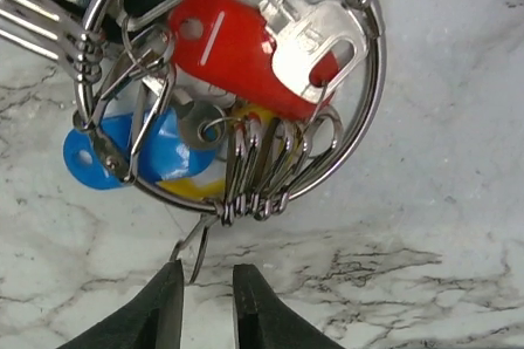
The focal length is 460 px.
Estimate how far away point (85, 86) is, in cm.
11.8
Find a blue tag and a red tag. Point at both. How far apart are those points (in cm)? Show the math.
Blue tag: pixel (165, 159), depth ≈ 13.8 cm
Red tag: pixel (225, 46), depth ≈ 12.2 cm
Difference across the image ≈ 3.3 cm
Depth difference = 13.8 - 12.2 = 1.6 cm
Straight-line distance = √(difference across the image² + depth difference²) = √(3.3² + 1.6²) = 3.7 cm
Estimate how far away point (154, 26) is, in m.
0.119
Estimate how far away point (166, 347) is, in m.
0.103
